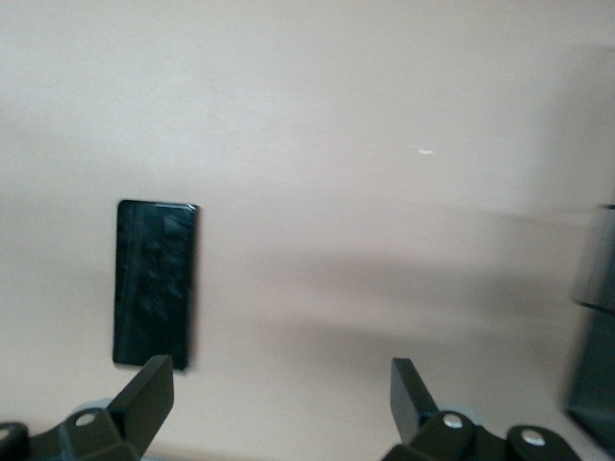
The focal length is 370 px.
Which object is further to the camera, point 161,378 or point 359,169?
point 359,169

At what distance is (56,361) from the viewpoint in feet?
1.177

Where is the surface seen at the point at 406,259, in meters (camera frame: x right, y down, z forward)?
(0.087, 0.025, 0.333)

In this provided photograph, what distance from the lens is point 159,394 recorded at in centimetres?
13.6

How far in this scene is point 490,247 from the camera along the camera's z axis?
0.328 metres

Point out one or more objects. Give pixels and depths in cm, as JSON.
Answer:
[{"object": "basket", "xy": [598, 365], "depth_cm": 32.5}]

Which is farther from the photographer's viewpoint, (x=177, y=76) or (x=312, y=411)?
(x=312, y=411)

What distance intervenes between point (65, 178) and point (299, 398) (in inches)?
11.74

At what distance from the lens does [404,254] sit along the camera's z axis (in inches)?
13.09

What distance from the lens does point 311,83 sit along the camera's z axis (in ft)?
1.046

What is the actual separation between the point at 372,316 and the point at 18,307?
33.8cm

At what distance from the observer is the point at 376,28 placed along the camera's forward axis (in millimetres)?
312

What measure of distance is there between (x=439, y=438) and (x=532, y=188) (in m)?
0.289

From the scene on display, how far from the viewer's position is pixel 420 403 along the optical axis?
0.116 meters

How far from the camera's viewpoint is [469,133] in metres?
0.318

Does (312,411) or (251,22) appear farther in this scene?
(312,411)

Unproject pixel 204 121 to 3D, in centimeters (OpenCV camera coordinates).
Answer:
(-9.3, -9.7, 32.7)

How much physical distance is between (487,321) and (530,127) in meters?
0.174
